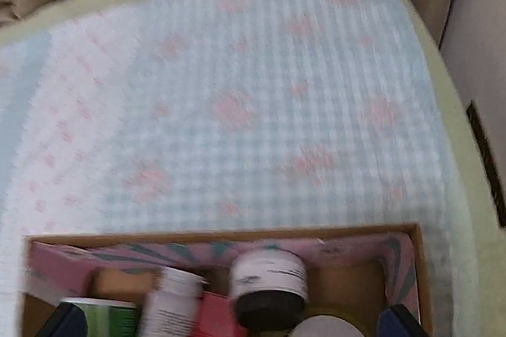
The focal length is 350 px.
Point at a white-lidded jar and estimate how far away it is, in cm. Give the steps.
Position in the image: (172, 306)
Opposite edges: (141, 324), (191, 336)
Size in pixels = √((191 − 141)² + (336 − 324)²) = 51 px
Real size ≈ 4.2 cm
Depth = focal length × real size / size in pixels = 350 × 4.2 / 51 = 28.8 cm
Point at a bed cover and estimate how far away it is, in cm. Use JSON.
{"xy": [262, 94], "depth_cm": 37.1}
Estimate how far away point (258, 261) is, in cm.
23.8
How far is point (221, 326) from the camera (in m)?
0.266
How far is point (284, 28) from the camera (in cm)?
40.2
